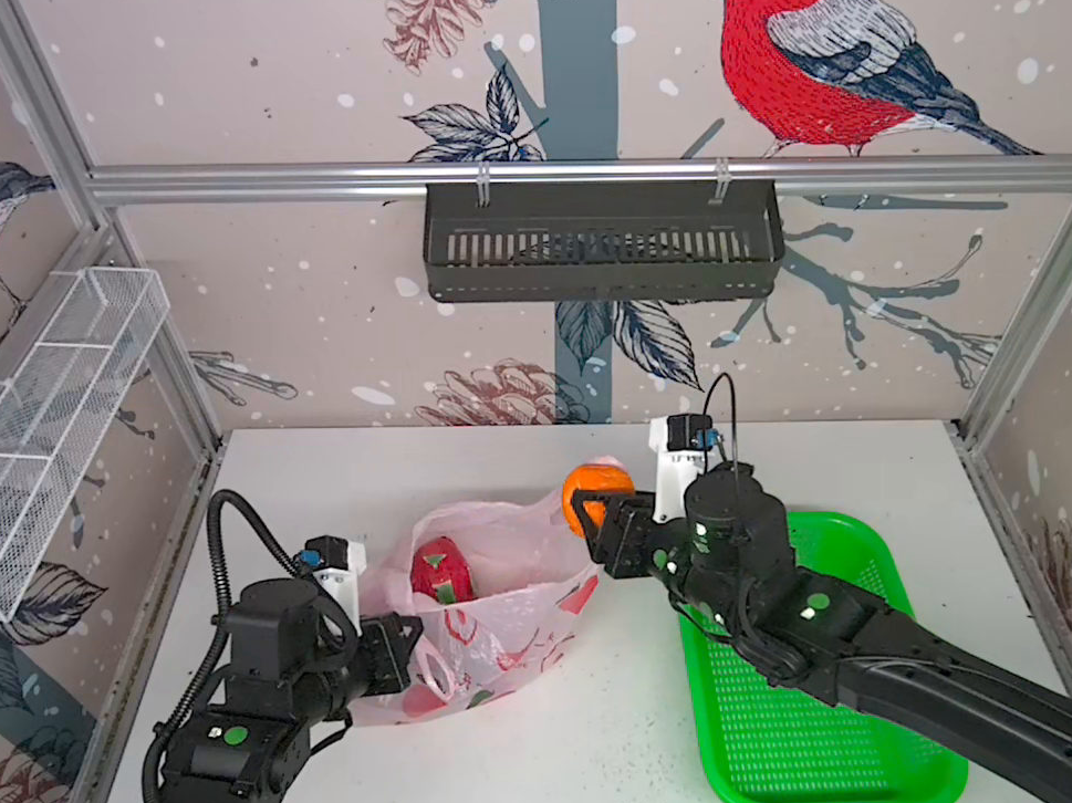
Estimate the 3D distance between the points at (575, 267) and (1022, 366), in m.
0.672
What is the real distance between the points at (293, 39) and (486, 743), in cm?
81.3
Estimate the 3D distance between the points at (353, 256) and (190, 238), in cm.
20.5
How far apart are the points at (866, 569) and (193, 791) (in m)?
0.787
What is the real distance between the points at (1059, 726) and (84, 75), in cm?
110.3
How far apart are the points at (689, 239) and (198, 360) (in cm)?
73.2
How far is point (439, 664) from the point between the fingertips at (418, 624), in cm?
4.6
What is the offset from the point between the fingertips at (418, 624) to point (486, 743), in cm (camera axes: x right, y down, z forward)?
5.8, 15.4, 11.4
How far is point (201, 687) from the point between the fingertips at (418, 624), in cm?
24.2
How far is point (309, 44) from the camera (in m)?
0.891
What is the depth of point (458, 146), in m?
0.972
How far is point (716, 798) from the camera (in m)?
0.792
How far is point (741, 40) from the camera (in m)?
0.889
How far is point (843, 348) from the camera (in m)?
1.196
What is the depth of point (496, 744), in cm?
92.0
